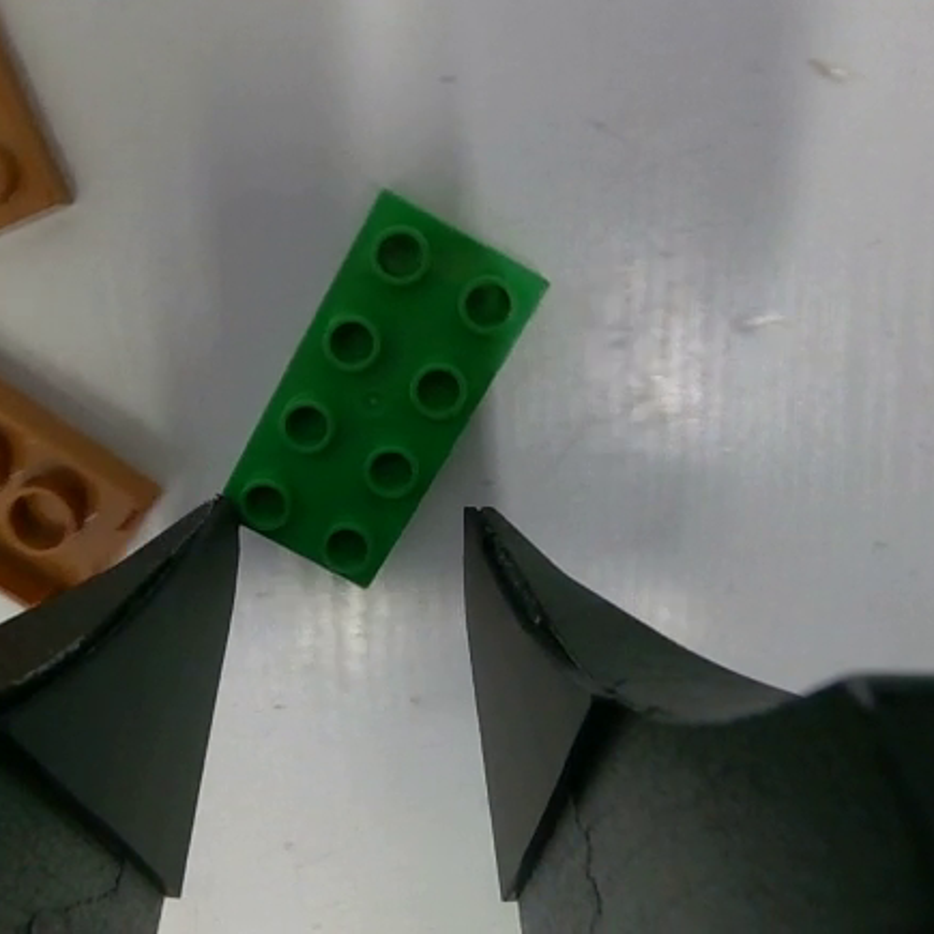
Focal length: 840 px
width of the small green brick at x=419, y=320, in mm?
Looks like 30 mm.
